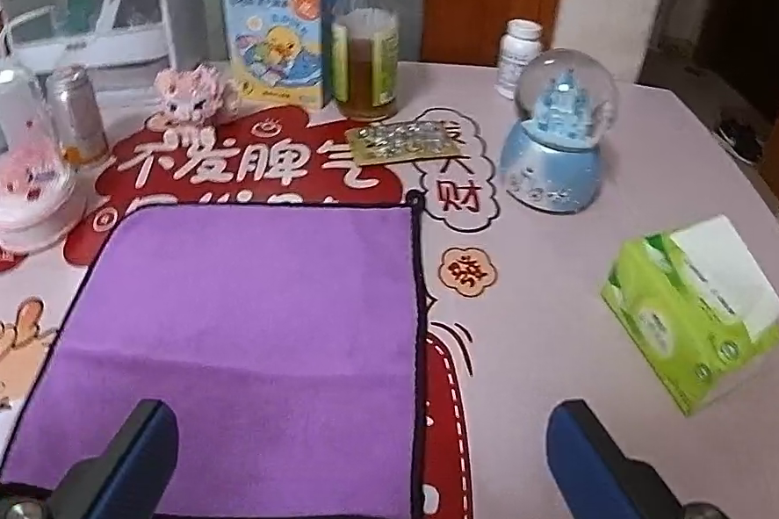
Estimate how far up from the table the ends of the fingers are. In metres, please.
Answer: The drop is 0.210 m.
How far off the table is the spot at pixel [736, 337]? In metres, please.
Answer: It's 0.066 m up.
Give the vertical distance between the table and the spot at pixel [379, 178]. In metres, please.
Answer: It's 0.000 m up.
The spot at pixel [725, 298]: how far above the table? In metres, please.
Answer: It's 0.071 m up.
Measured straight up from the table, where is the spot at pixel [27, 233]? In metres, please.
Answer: It's 0.024 m up.
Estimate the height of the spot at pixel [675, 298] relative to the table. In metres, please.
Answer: It's 0.065 m up.
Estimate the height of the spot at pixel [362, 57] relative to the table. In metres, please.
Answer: Its height is 0.085 m.
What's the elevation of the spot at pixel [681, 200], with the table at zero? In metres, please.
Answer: It's 0.000 m up.
